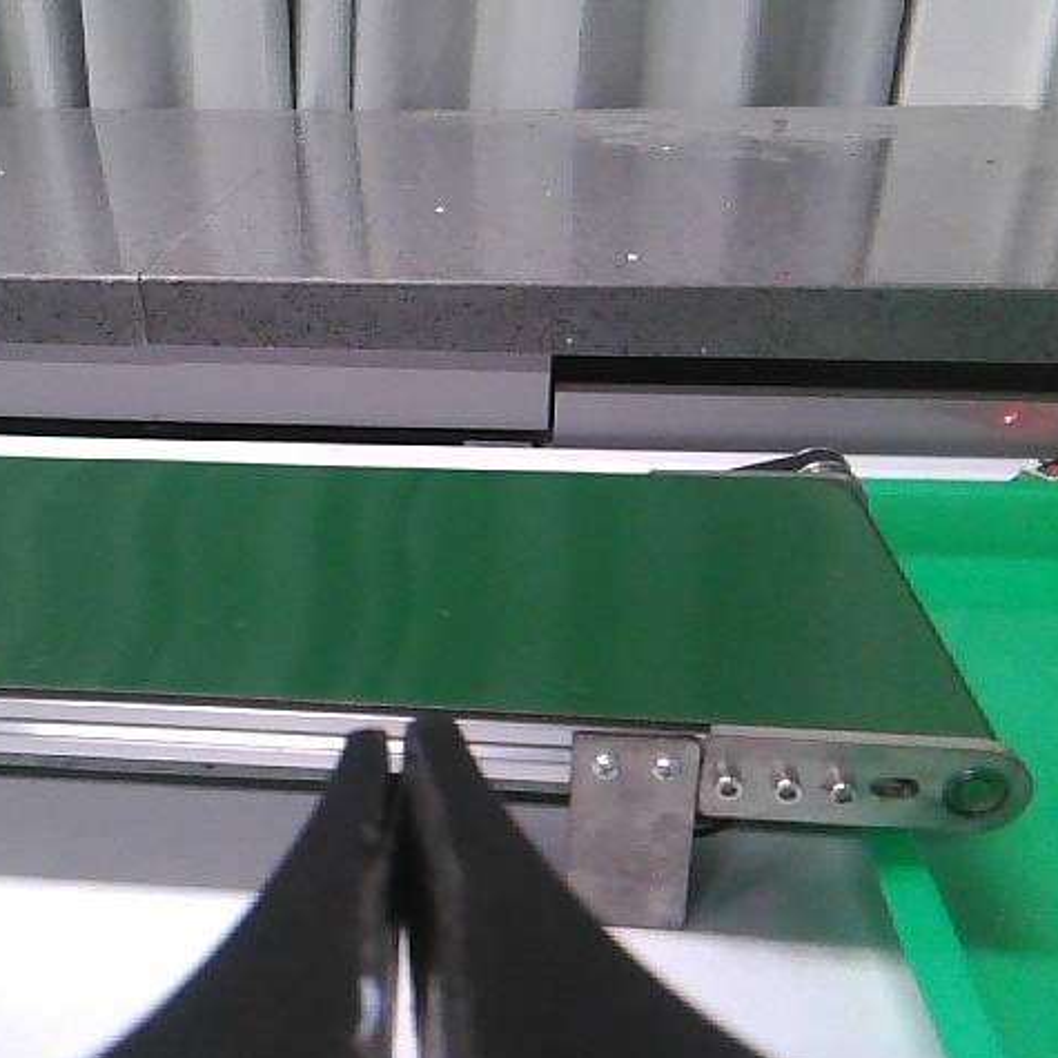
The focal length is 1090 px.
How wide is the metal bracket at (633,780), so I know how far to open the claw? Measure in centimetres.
3
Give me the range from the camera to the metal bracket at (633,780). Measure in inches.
11
